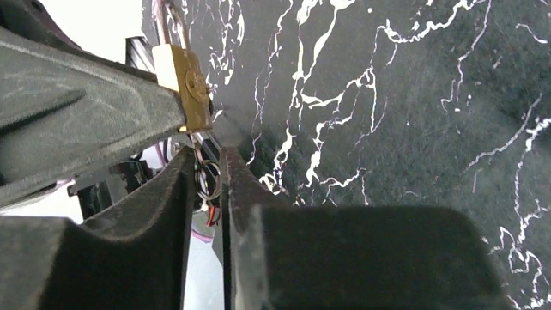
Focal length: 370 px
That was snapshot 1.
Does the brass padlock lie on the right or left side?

left

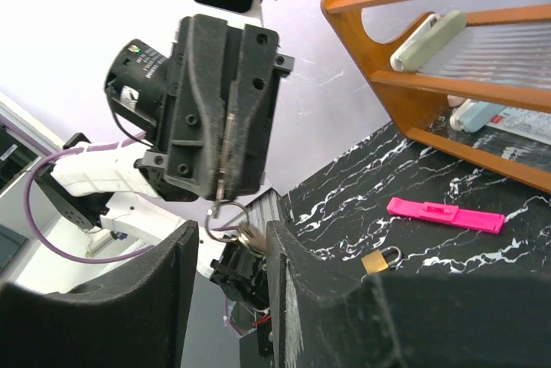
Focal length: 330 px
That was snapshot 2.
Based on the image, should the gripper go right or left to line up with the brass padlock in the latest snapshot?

right

